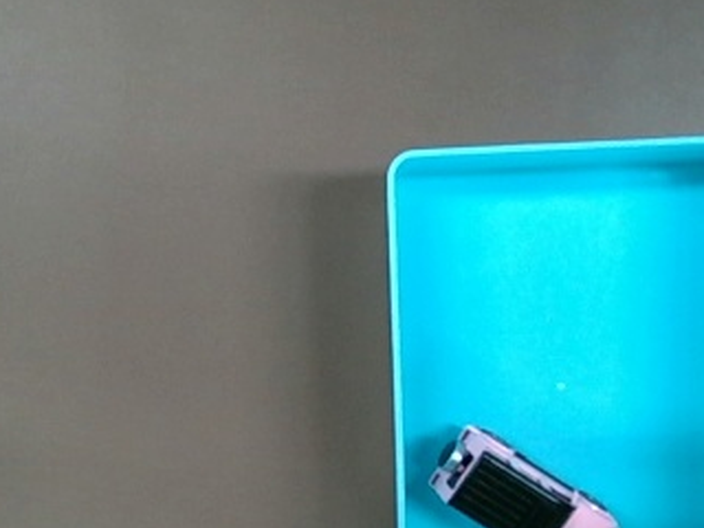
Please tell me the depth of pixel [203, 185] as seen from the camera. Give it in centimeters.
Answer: Looks like 56.3 cm.
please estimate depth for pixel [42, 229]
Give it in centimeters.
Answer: It's 55.9 cm away.
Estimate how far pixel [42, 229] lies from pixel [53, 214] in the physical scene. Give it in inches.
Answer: ~0.5 in
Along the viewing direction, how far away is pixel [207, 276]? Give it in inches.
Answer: Close to 22.3 in.
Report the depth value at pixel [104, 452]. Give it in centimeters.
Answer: Pixel [104, 452] sits about 57.3 cm away.
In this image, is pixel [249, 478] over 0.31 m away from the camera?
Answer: yes
